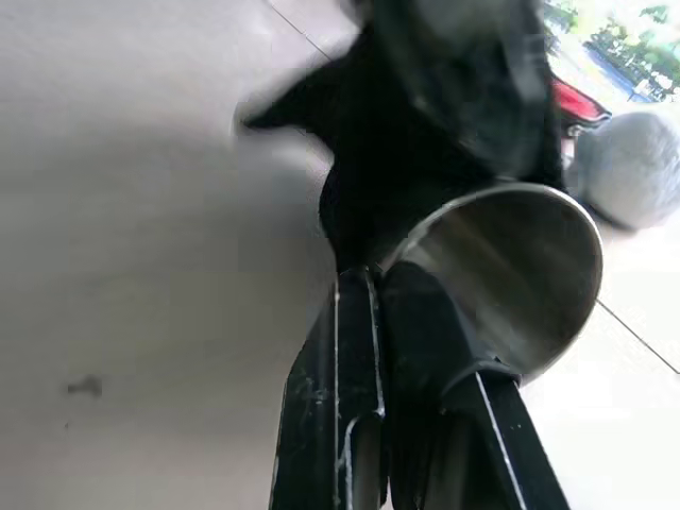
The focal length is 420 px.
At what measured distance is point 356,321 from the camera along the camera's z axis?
66mm

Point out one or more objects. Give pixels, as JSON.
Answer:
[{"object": "metal cup", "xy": [509, 265]}]

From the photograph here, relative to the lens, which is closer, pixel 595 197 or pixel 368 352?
pixel 368 352

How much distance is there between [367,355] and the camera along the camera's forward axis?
0.199 ft

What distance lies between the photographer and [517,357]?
139 mm

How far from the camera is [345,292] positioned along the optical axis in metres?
0.073

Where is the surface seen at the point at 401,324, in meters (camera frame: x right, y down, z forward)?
(0.010, 0.011, 0.065)

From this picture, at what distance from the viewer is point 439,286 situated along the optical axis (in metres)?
0.074

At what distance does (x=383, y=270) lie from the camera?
3.66 inches

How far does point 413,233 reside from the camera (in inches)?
3.97

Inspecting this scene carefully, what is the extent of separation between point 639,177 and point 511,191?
0.755ft

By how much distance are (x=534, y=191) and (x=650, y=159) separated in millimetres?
227

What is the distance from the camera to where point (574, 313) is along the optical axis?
0.130m

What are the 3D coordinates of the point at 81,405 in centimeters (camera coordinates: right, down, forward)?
(-6.5, 3.9, 10.7)

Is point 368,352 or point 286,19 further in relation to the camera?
point 286,19
